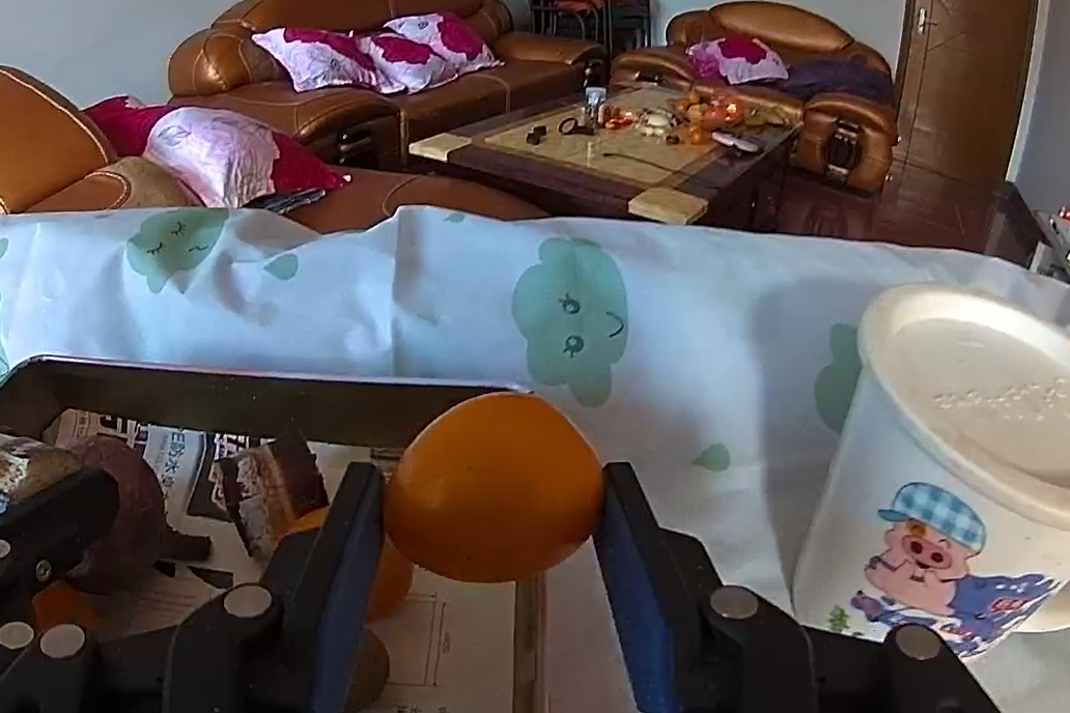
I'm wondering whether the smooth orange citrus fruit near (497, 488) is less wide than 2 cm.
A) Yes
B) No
B
